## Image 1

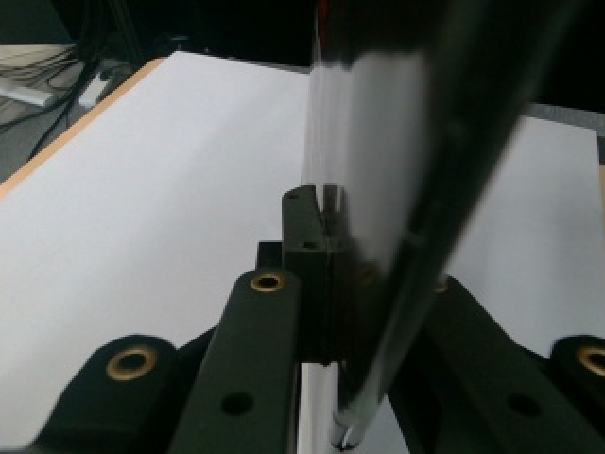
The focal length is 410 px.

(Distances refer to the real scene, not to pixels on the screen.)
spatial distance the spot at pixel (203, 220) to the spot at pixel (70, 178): 6 in
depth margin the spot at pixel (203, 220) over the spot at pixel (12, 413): 4 in
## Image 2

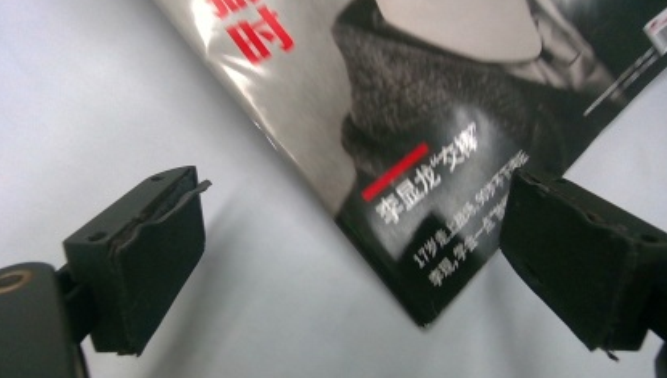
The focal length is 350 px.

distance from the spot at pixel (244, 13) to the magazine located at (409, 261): 4 in
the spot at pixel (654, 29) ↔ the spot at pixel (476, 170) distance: 5 in
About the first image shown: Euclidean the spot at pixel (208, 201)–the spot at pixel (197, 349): 12 in
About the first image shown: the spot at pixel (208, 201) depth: 14 in
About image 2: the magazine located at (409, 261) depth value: 5 in
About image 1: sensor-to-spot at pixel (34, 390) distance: 10 in
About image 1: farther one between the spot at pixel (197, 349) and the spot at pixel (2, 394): the spot at pixel (2, 394)
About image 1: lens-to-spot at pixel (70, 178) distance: 15 in
